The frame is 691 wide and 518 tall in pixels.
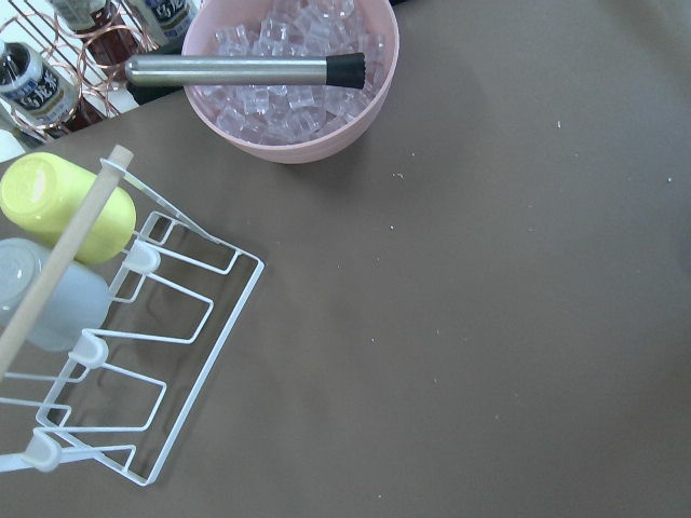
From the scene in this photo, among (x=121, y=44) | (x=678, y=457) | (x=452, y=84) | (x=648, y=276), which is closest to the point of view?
(x=678, y=457)

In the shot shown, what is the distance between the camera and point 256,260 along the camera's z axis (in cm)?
49.8

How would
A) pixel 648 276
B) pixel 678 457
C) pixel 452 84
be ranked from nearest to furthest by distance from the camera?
pixel 678 457
pixel 648 276
pixel 452 84

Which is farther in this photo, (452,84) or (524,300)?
(452,84)

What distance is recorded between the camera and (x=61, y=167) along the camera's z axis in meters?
0.386

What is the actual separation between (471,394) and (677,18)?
439 millimetres

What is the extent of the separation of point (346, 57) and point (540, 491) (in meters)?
0.408

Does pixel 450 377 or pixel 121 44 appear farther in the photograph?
pixel 121 44

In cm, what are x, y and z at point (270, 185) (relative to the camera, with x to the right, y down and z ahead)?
(-7.8, -8.0, 52.0)

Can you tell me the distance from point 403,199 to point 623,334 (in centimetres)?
23.2

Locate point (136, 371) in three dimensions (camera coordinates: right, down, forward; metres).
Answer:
(-0.202, 0.106, 0.485)

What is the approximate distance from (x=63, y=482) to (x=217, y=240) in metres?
0.268

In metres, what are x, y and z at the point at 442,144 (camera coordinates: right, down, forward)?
(0.097, -0.119, 0.508)

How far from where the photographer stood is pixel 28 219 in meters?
0.379

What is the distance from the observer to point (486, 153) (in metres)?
0.499

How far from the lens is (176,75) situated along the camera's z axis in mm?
443

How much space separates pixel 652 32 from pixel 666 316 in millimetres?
294

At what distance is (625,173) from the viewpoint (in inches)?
18.77

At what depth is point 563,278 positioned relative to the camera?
45.9 centimetres

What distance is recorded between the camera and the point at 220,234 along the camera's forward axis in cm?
51.2

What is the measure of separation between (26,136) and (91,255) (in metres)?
0.281

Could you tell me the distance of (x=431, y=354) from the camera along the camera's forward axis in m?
0.456

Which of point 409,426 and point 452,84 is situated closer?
point 409,426
